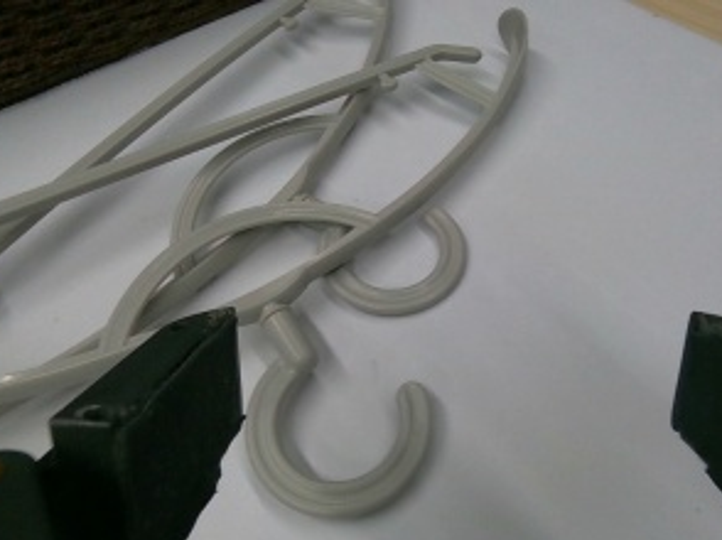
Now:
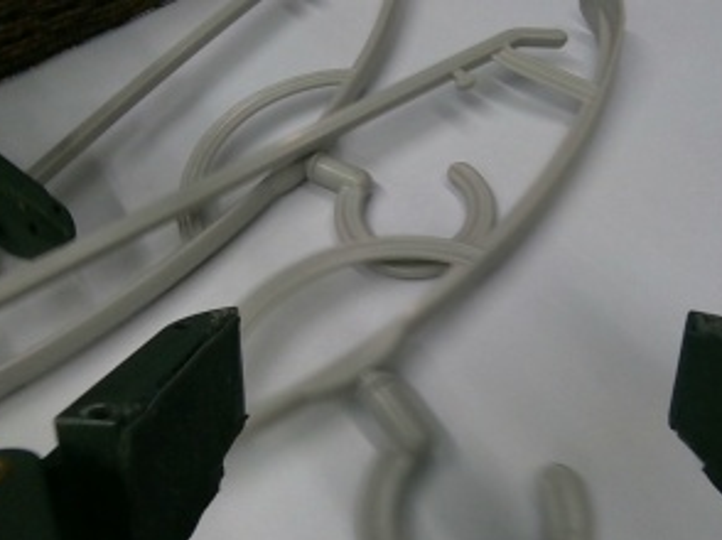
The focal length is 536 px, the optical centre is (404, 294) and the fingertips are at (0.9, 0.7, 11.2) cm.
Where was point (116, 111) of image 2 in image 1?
[117, 146]
